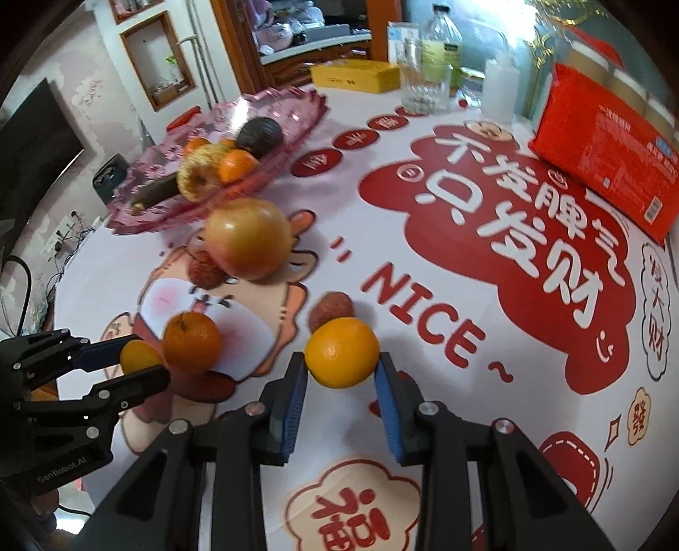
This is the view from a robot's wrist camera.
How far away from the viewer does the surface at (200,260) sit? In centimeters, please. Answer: 18.3 centimetres
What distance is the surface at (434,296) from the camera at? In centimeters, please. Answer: 17.4 centimetres
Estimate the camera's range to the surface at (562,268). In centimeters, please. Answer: 16.8 centimetres
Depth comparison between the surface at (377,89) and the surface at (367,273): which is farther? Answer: the surface at (377,89)
